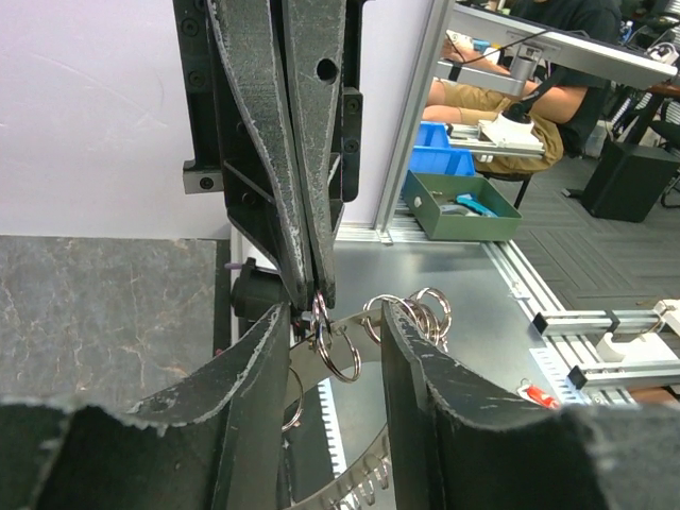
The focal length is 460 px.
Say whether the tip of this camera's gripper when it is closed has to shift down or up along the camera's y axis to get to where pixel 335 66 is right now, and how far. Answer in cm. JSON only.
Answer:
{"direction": "up", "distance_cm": 8.4}

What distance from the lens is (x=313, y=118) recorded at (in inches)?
6.07

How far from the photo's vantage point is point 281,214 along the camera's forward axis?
0.479ft

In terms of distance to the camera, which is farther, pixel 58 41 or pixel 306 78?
pixel 58 41

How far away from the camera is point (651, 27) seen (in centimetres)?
371.0

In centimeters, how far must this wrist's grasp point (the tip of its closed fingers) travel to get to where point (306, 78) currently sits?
8.0

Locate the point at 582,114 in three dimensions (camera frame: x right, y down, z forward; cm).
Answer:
(74.7, -43.4, 140.3)

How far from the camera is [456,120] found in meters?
1.447

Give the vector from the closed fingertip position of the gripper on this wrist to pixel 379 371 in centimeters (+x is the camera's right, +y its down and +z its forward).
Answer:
(5.8, 14.6, 50.1)

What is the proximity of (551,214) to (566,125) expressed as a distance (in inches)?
62.52

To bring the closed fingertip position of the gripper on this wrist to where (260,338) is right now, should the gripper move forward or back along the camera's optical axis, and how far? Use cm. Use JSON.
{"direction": "back", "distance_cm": 4.0}

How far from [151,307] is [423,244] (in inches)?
20.34

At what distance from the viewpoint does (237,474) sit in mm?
64

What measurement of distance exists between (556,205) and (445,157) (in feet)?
7.489

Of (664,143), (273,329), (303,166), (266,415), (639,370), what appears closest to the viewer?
(266,415)

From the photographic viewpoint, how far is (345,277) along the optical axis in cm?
79.8

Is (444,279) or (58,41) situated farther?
(444,279)

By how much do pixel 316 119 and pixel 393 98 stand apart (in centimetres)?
66.1

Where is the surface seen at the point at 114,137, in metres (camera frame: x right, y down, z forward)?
(-0.360, -0.188, 0.729)

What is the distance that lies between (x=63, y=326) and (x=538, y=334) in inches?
28.57

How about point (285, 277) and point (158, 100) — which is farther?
point (158, 100)

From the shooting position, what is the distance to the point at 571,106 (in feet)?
4.324

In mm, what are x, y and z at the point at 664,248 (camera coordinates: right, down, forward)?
(1982, -43, 2774)

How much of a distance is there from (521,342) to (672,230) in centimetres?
295.1

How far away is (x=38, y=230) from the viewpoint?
2.626ft

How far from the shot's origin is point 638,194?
2.892 meters

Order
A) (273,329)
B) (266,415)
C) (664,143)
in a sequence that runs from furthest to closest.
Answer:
1. (664,143)
2. (273,329)
3. (266,415)
